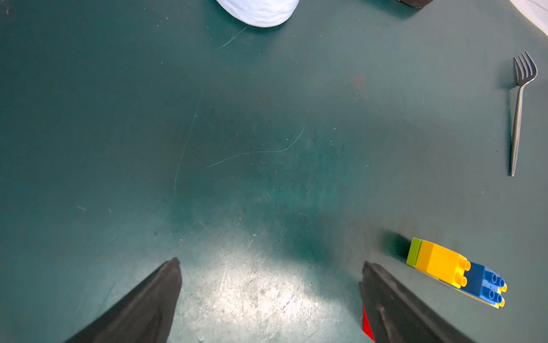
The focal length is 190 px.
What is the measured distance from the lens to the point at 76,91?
14.3cm

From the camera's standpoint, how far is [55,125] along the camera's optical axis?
0.453 feet

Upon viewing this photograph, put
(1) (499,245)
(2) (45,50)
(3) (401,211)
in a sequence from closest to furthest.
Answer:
(2) (45,50), (3) (401,211), (1) (499,245)

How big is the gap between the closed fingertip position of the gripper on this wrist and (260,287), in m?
0.10

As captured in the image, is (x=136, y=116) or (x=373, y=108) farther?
(x=373, y=108)

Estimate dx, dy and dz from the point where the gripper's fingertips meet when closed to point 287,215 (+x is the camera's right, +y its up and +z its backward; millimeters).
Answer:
(15, 4, -99)

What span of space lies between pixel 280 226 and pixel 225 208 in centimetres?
5.7

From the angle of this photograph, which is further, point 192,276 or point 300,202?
point 300,202

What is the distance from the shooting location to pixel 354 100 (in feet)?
0.77

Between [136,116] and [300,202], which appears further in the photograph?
[300,202]

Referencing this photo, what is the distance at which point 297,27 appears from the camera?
21.3cm

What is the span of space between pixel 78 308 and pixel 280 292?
0.16m

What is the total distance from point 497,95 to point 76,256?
61.1 cm

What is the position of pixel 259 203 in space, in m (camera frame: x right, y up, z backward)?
(-0.012, -0.033, -0.185)

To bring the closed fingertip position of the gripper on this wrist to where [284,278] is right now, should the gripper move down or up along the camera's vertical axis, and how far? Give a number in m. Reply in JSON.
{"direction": "down", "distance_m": 0.053}

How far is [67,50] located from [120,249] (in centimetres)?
14.5

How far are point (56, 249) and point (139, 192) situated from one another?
6.1cm

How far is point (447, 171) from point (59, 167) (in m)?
0.44

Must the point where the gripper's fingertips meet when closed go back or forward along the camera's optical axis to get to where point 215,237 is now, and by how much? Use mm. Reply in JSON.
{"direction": "forward", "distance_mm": 75}

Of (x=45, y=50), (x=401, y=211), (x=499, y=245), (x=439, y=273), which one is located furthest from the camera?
(x=499, y=245)

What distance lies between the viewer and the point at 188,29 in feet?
0.57

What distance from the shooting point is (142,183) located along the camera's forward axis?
0.15 m

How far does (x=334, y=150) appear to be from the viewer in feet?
0.72

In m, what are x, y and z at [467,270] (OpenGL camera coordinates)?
(0.210, -0.104, -0.206)

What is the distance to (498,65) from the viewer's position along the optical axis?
35.1 cm

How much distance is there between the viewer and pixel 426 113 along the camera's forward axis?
0.910 ft

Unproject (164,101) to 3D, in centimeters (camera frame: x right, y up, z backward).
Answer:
(-9.1, 5.2, -16.3)
